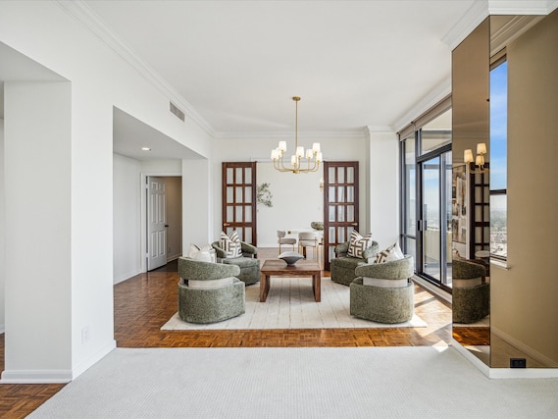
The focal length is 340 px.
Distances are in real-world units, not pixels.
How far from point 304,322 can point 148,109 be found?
3.17m

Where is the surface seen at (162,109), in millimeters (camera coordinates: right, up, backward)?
(-1552, 1335, -4658)

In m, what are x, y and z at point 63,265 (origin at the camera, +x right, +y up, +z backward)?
(-1.68, -0.43, -2.75)

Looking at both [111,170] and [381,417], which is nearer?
[381,417]

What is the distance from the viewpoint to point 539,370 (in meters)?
2.66

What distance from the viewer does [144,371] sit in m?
2.94

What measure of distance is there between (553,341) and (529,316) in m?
0.29

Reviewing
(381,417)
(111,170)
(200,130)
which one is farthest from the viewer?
(200,130)

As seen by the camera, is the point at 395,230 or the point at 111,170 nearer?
the point at 111,170

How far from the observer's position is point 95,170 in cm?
311

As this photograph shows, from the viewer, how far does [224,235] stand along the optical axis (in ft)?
20.5

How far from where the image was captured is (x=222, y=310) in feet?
13.4

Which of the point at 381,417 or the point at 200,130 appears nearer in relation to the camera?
the point at 381,417

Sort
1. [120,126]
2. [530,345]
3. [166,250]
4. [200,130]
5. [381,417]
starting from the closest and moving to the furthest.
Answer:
[381,417], [530,345], [120,126], [200,130], [166,250]

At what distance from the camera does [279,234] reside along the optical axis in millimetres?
8951

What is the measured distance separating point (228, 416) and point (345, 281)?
3.93 m

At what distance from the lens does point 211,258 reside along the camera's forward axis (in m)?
4.34

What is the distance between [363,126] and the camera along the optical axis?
22.5 feet

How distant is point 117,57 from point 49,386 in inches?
116

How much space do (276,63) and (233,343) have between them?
305 centimetres

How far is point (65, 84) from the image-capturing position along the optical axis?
2.76m

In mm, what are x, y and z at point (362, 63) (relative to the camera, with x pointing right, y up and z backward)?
(946, 1654, -3862)

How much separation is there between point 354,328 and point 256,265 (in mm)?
2521
